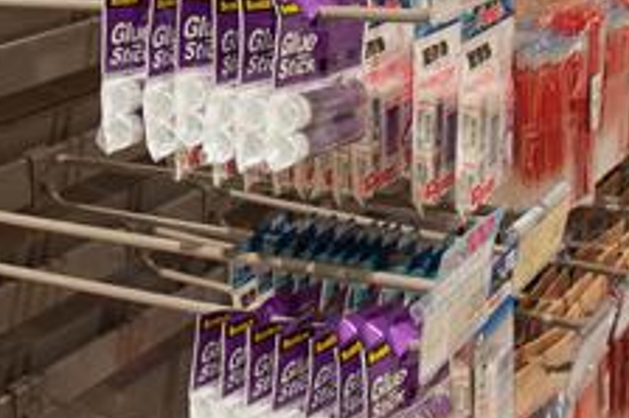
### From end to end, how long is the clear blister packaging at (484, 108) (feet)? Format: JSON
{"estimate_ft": 0.5}

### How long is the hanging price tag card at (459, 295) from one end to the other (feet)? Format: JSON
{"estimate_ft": 0.5}

